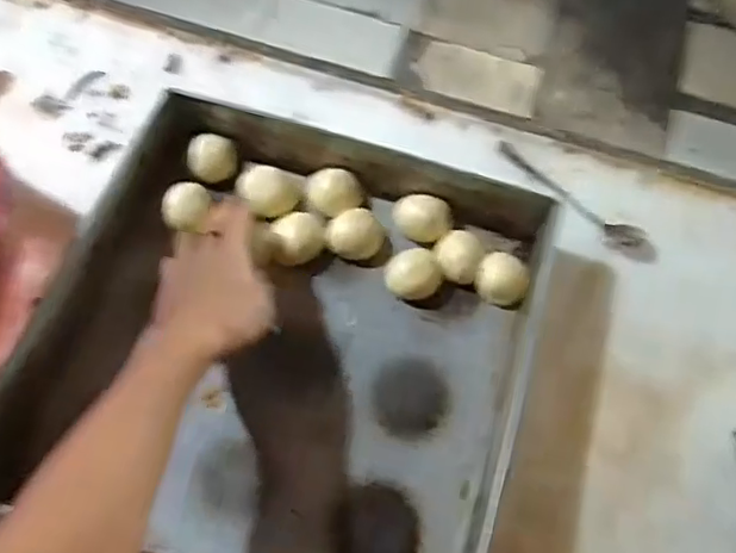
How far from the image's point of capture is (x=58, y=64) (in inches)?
31.17

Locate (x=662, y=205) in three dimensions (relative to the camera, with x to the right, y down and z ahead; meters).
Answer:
(0.309, -0.074, 0.735)

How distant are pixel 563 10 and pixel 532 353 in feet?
5.947

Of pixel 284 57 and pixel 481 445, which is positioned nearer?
pixel 481 445

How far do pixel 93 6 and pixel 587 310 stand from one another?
664 mm

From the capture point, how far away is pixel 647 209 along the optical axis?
736 mm

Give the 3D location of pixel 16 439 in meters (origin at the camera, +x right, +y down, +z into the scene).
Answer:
(-0.311, 0.144, 0.620)

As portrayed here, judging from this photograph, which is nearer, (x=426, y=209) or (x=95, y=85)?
(x=426, y=209)

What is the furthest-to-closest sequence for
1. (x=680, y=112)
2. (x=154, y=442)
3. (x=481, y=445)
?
(x=680, y=112) → (x=481, y=445) → (x=154, y=442)

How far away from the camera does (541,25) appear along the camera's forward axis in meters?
2.179

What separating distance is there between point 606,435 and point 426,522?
0.601 ft

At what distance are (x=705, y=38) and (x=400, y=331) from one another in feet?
6.669

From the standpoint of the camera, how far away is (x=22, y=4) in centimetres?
83.0

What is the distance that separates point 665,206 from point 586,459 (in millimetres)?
284

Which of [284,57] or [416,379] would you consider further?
[284,57]

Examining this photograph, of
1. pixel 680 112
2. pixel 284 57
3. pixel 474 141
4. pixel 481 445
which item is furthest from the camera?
pixel 680 112

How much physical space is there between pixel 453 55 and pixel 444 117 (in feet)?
4.378

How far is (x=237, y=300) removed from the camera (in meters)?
0.556

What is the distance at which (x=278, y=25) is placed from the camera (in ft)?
7.041

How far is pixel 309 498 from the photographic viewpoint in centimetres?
59.6

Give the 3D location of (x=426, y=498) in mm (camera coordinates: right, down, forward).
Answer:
(51, 192, 606)

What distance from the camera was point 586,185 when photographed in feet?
2.481

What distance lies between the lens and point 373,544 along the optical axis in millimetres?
592
